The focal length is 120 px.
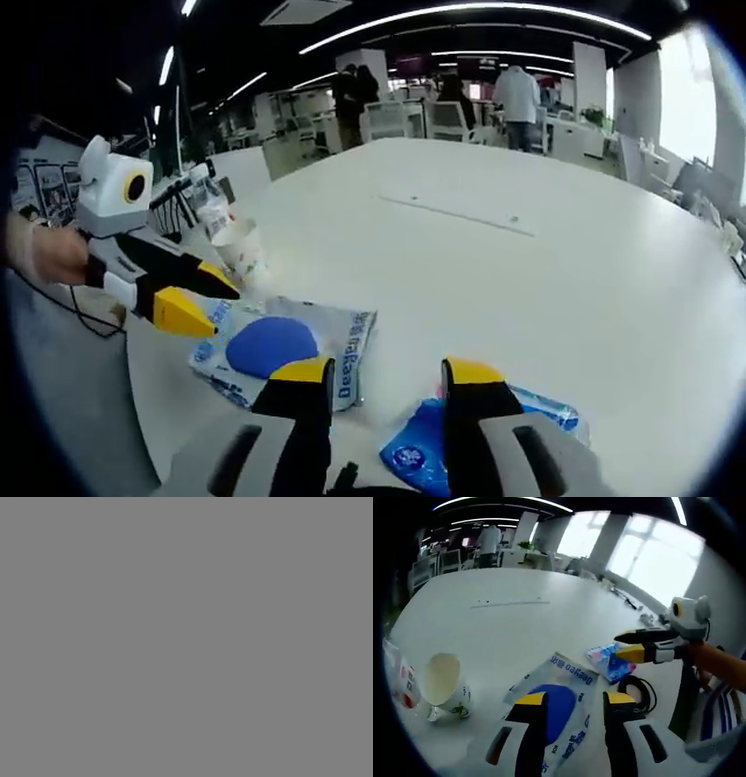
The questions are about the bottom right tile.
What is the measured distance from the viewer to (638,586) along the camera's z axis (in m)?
1.972

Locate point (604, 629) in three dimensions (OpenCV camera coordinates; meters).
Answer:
(0.123, -0.040, 0.443)

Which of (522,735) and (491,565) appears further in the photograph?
(491,565)

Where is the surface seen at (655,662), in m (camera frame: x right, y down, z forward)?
(0.128, 0.034, 0.154)

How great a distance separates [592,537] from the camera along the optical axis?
2.424m

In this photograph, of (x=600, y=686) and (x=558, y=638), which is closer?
(x=600, y=686)

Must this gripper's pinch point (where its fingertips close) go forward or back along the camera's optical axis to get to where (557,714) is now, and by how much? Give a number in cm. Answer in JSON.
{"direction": "forward", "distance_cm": 4.2}

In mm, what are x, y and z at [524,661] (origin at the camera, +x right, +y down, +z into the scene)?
(-92, 41, 228)

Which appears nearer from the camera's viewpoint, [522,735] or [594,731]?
[522,735]

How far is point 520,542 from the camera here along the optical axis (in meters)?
2.317

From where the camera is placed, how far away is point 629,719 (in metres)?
0.065

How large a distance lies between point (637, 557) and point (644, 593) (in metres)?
0.788

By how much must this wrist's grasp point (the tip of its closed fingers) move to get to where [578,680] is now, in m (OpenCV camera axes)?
(0.016, 0.025, 0.098)

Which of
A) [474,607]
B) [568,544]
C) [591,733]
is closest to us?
[591,733]

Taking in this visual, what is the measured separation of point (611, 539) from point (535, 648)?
3129 mm

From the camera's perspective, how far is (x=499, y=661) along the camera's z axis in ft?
0.675

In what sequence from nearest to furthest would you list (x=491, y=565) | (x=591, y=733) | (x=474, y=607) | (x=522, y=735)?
(x=522, y=735) → (x=591, y=733) → (x=474, y=607) → (x=491, y=565)

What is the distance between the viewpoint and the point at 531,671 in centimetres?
20.3

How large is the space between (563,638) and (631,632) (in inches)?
6.67

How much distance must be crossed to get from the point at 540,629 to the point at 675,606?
0.310 meters

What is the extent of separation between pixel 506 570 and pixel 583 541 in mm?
3190

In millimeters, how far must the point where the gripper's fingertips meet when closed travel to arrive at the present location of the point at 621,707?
60

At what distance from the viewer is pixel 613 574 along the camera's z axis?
2.287 metres

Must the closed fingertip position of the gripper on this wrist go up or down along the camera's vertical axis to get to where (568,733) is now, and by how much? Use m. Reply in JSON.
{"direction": "down", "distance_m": 0.090}

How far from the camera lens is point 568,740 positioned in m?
0.140

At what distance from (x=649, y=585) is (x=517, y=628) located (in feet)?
7.923

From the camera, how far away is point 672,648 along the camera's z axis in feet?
0.459
